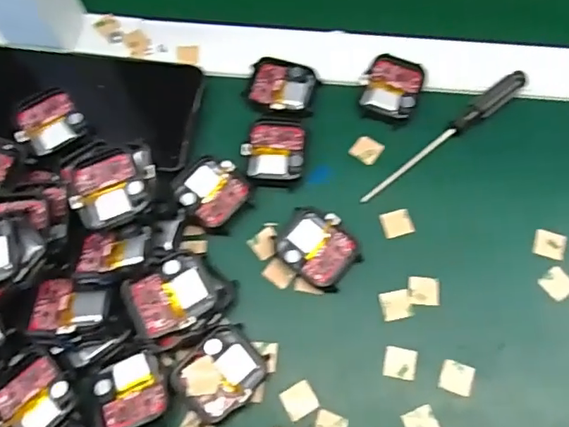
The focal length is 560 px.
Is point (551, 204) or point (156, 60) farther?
point (156, 60)

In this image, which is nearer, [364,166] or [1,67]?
[364,166]

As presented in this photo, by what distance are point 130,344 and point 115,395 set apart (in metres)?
0.026

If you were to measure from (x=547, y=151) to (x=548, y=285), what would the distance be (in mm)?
82

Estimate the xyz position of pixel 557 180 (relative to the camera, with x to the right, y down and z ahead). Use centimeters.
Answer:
(16.4, -2.0, 32.6)

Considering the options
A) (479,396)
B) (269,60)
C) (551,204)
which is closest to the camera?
(479,396)

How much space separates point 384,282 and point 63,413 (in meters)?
0.177

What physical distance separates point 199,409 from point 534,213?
0.218 m

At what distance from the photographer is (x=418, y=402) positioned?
292 millimetres

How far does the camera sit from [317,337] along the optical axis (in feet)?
1.011

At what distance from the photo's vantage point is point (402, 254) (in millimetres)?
321

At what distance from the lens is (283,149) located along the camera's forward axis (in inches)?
13.51

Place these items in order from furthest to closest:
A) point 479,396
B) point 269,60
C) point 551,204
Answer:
point 269,60
point 551,204
point 479,396

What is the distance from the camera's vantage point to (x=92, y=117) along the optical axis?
1.483ft

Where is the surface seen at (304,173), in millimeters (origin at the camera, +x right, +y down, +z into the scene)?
(13, -24, 340)

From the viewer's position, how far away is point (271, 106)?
1.143 feet

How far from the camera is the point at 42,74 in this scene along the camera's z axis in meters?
0.416

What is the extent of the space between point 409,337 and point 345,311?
0.037m

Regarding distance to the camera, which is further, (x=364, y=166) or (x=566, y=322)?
(x=364, y=166)

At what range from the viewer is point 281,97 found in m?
0.354

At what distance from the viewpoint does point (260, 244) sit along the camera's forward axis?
12.92 inches

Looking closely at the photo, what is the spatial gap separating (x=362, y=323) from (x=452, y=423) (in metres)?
0.067

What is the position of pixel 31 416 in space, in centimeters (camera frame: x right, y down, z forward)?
(-12.4, 9.9, 28.6)
